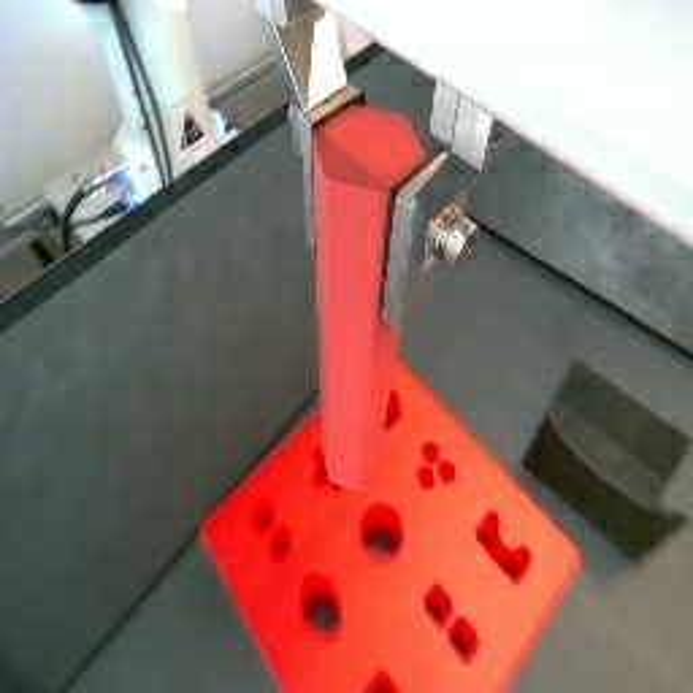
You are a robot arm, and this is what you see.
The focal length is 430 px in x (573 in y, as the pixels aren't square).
[INFO] camera range to point (150, 331): 39.4cm
[INFO] 3D distance between point (504, 231) and point (350, 569): 43.0cm
[INFO] depth to point (526, 223): 58.7cm
[INFO] point (223, 645) z distance from camera: 37.0cm
